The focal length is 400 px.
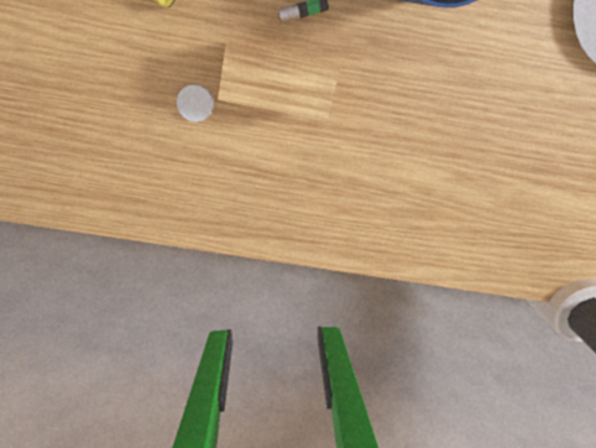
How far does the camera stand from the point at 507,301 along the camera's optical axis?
886 millimetres

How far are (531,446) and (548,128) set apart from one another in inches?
15.78

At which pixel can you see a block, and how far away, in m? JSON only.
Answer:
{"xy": [277, 81], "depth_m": 0.356}

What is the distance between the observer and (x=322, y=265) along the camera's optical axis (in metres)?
0.534

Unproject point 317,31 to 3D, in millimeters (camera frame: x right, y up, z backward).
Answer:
(19, 203, -413)

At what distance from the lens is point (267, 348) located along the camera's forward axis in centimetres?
60.5

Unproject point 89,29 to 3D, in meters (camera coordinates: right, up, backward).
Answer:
(-0.220, 0.205, -0.398)

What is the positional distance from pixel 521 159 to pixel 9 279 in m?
0.755

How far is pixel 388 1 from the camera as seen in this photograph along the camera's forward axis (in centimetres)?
40.6

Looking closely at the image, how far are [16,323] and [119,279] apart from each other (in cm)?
16.5

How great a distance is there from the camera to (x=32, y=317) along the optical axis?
55.8 centimetres

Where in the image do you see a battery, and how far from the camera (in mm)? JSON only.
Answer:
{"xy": [303, 9], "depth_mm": 391}

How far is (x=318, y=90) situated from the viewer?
1.187 feet

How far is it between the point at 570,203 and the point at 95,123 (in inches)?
22.76

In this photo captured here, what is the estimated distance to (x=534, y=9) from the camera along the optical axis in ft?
1.373

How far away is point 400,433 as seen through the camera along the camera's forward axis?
521 millimetres

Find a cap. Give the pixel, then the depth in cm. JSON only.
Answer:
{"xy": [195, 103], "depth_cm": 42.6}
